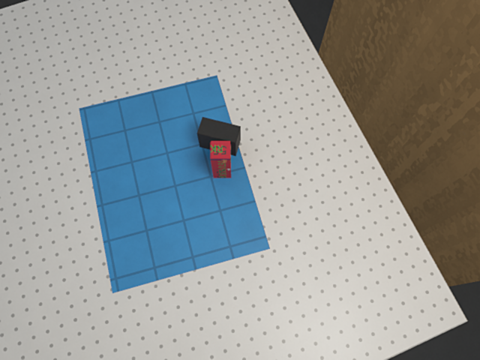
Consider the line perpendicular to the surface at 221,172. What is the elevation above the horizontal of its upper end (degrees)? 0
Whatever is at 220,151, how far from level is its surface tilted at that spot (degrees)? 0
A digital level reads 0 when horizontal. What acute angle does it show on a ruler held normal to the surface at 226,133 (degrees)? 90
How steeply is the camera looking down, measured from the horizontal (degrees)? 71
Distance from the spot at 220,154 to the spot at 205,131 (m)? 0.06
